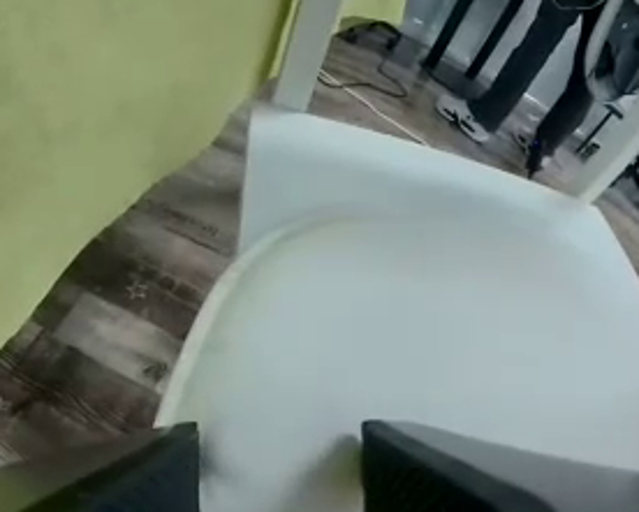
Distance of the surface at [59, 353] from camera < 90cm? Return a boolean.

True

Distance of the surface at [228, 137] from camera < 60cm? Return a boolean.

False

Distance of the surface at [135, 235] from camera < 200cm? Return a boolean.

True

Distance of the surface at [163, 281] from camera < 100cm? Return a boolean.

True

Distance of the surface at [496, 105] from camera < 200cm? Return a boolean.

True

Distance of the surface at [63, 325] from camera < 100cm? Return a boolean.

True

